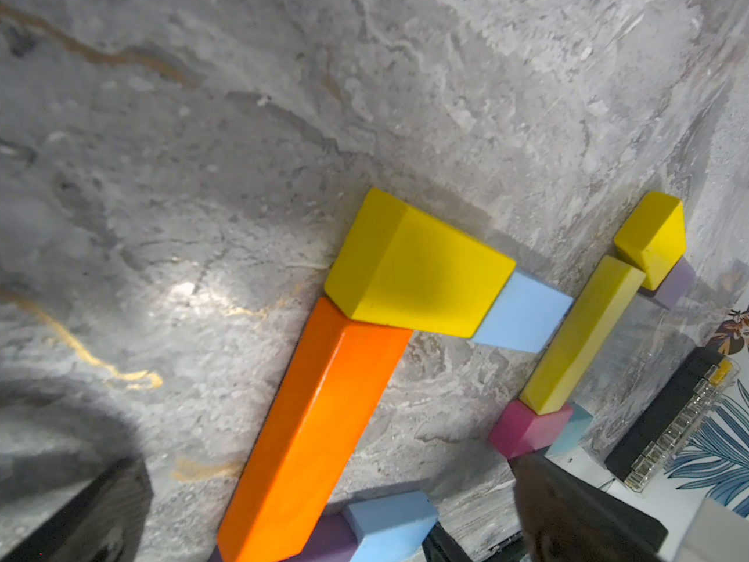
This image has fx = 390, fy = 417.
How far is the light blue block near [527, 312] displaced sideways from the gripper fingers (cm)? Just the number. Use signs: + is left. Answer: -7.5
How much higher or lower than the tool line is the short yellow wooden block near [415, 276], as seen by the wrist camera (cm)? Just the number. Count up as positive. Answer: +3.8
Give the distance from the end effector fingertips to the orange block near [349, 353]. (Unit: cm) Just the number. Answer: 3.0
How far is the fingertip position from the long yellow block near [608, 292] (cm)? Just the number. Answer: 18.0
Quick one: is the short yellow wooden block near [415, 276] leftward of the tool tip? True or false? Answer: false
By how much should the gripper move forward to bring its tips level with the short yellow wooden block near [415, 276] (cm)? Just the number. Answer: 2.9
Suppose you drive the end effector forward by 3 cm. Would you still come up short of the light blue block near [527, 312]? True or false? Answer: true
